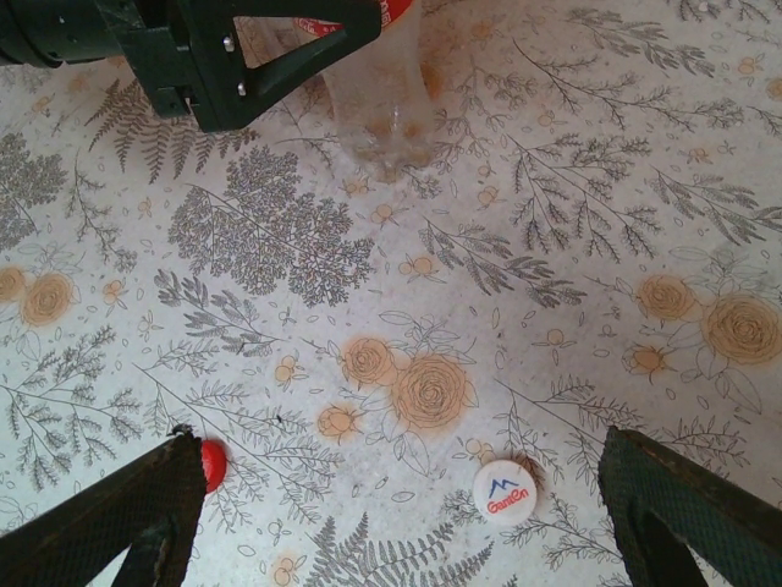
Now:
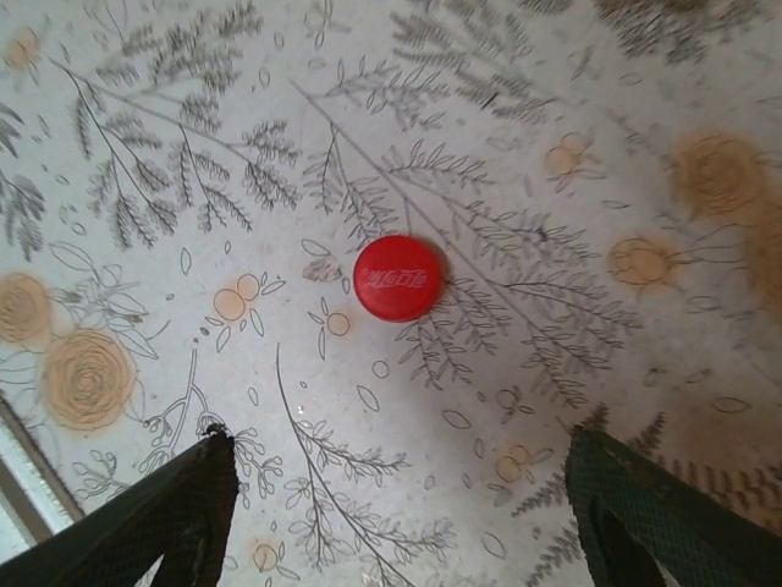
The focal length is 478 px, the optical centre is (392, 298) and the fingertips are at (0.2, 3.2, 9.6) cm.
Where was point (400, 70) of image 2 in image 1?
[191, 343]
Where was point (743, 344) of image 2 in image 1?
[402, 455]
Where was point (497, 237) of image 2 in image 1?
[255, 427]
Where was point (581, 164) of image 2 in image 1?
[294, 372]
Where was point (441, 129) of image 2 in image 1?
[216, 371]
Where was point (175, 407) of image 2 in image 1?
out of view
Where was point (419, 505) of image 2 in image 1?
out of view
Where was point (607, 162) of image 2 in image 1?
[308, 367]
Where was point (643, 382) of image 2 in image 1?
[351, 495]
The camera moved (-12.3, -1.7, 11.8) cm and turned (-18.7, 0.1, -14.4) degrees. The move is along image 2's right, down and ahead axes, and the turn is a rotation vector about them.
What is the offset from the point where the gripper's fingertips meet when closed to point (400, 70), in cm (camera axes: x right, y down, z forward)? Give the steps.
In image 1: (191, 343)
Lens distortion: small
Corrected for the turn = (191, 343) rotated by (18.7, -0.1, 14.4) degrees = (197, 132)
Parallax in x = 197 - 400 = -203 px
Pixels from centre = 197 - 392 = -195 px
Depth = (focal length * move right - pixels from centre * move ahead) / parallax = (478 * (-12.3) - (-195) * 11.8) / (-203) = (-5879.4 - (-2301)) / (-203) = -3578.4 / (-203) = 17.6 cm
Right of the camera = (x - centre x) * depth / focal length = (400 - 392) * 17.6 / 478 = 0.3 cm
Down from the camera = (y - centre y) * depth / focal length = (70 - 298) * 17.6 / 478 = -8.4 cm
From the fingertips = (right, down, depth) - fingertips = (0.3, -8.4, 17.6) - (0.2, 3.2, 9.6) = (0.1, -11.6, 8.0) cm
Between the fingers? no
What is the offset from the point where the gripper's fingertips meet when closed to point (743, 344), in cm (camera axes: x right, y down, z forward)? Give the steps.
In image 1: (402, 455)
Lens distortion: small
Corrected for the turn = (402, 455) rotated by (18.7, -0.1, 14.4) degrees = (382, 293)
Parallax in x = 382 - 743 = -361 px
Pixels from centre = 382 - 392 = -10 px
Depth = (focal length * move right - pixels from centre * move ahead) / parallax = (478 * (-12.3) - (-10) * 11.8) / (-361) = (-5879.4 - (-118)) / (-361) = -5761.4 / (-361) = 16.0 cm
Right of the camera ≈ 11.9 cm
Down from the camera ≈ 1.6 cm
From the fingertips = (right, down, depth) - fingertips = (11.9, 1.6, 16.0) - (0.2, 3.2, 9.6) = (11.7, -1.6, 6.4) cm
Between the fingers? no
